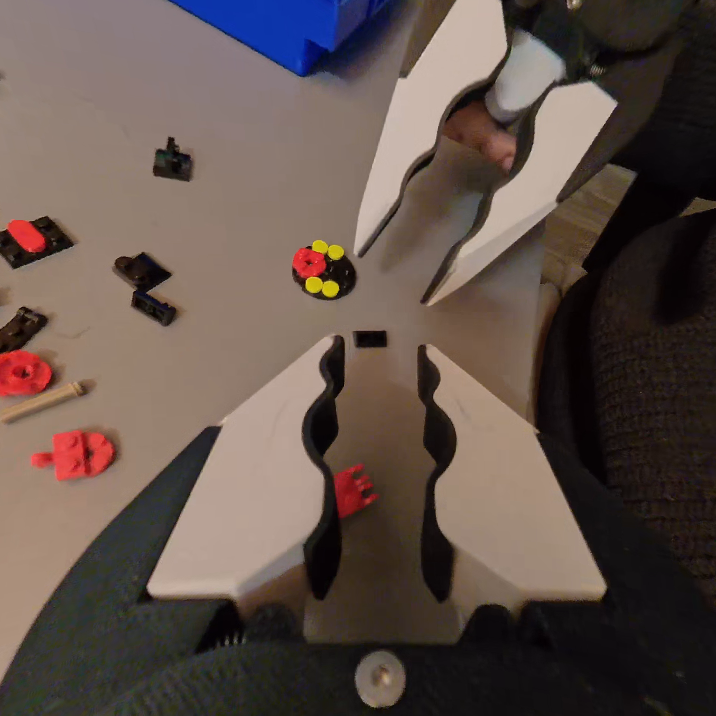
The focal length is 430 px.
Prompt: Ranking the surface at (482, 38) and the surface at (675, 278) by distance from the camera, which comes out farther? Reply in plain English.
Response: It would be the surface at (675, 278).

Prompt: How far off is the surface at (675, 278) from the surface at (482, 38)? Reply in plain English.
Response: 150 mm or so.

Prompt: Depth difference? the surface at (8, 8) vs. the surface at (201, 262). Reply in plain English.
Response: Looks like 48 mm.

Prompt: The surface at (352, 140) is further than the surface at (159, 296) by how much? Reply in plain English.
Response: The surface at (352, 140) sits 87 mm further back.

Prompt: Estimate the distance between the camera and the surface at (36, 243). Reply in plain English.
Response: It's roughly 185 mm from the lens.

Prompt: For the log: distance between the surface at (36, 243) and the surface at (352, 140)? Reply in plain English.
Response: Around 183 mm.

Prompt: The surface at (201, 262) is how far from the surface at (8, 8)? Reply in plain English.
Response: That's roughly 186 mm.

